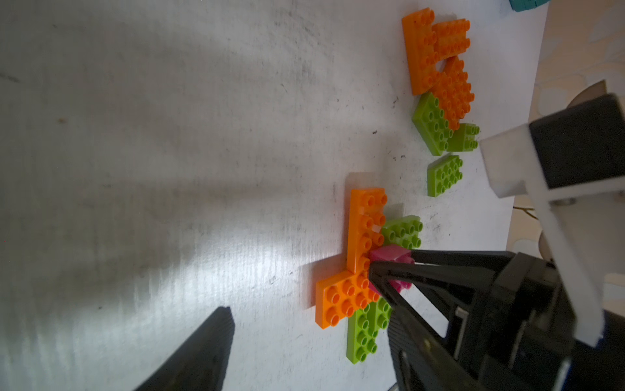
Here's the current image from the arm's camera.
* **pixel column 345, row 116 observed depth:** 16.8 cm
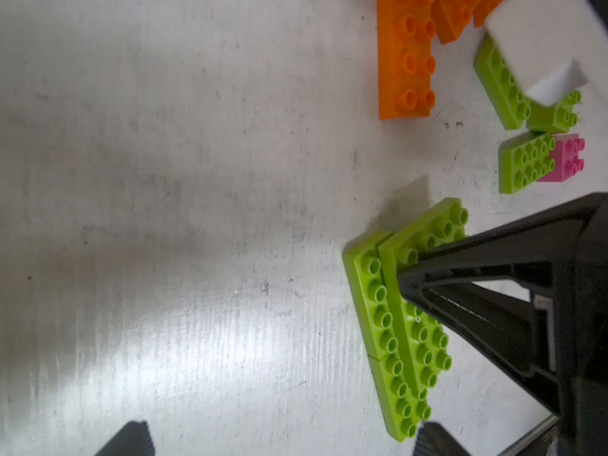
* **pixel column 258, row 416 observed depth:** 16.1 cm
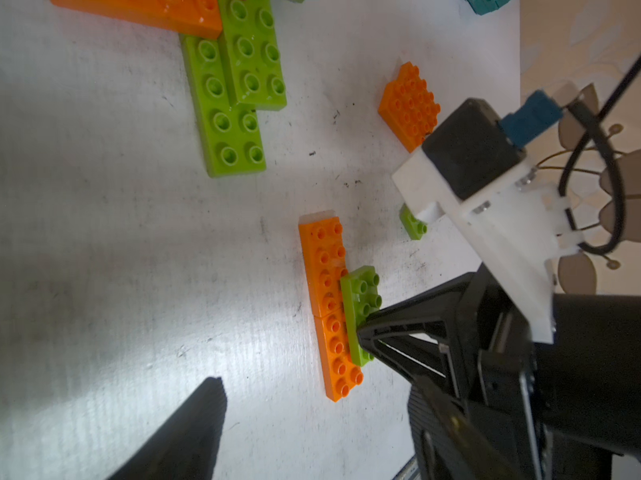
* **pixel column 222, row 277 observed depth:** 15.3 cm
